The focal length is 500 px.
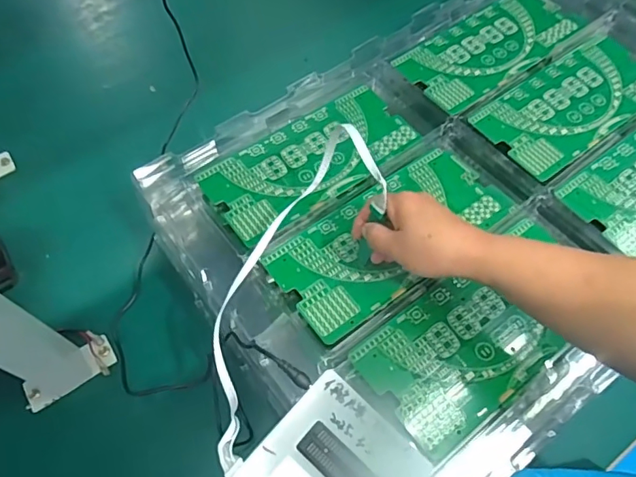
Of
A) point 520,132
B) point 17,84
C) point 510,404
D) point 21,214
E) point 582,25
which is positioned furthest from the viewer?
point 17,84

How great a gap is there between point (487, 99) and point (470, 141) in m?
0.059

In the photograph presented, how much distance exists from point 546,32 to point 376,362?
480 mm

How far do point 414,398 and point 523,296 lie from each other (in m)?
0.130

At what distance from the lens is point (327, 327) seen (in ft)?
1.510

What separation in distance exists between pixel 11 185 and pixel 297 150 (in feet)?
1.438

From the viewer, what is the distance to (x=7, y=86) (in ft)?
2.674

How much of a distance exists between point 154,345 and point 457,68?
0.487 metres

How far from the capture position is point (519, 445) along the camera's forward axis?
40.1cm

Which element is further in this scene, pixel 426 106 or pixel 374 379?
pixel 426 106

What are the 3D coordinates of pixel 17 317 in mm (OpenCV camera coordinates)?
(-276, 73, 470)

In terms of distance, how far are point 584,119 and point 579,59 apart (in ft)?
0.314

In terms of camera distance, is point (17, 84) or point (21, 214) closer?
point (21, 214)

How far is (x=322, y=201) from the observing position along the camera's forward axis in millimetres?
537

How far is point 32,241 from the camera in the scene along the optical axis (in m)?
0.678

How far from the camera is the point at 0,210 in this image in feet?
2.293

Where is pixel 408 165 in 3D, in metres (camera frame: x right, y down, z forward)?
(0.100, -0.081, 0.560)

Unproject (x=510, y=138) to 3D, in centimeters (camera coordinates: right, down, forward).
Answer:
(21.3, -11.1, 55.6)

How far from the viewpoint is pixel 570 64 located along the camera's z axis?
604 mm

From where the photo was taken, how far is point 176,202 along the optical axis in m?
0.542

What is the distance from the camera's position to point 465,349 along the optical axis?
44.5 cm

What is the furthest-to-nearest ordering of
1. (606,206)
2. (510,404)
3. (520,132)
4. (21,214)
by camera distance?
(21,214), (520,132), (606,206), (510,404)

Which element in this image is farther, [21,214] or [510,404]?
[21,214]
